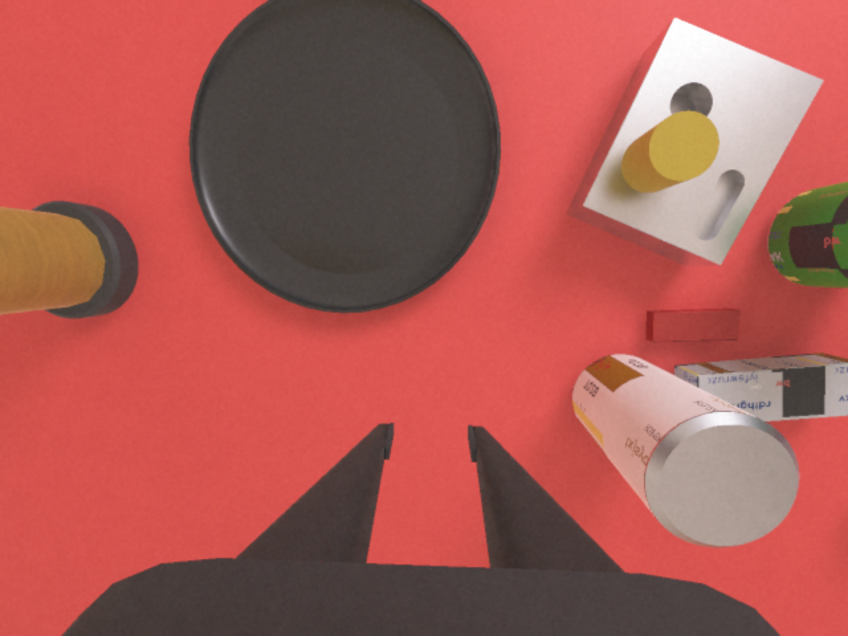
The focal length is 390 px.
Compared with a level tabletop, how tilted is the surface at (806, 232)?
90 degrees
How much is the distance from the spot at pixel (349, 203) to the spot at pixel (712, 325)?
27.1 centimetres
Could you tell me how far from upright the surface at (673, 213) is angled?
90 degrees
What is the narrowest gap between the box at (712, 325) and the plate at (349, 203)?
13.5 centimetres
